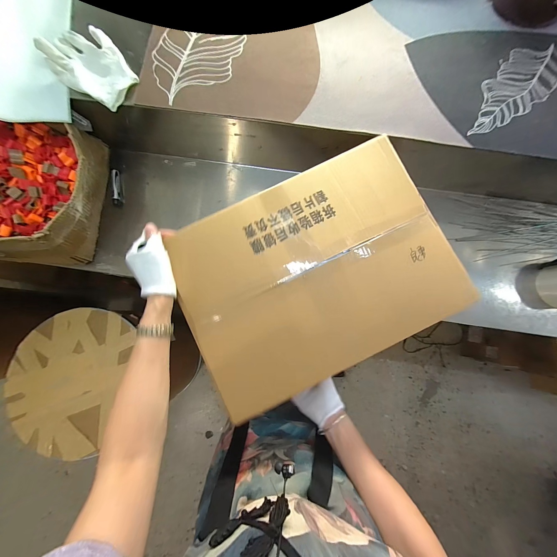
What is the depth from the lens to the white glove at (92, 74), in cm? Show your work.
Edges: (39, 37), (114, 112)
Real size parallel to the image plane ≈ 19.4 cm
Apparent size = √((114 − 39)² + (112 − 37)²) = 106 px
Focal length ≈ 240 px
Distance = focal length × real size / apparent size = 240 × 19.4 / 106 = 43.9 cm
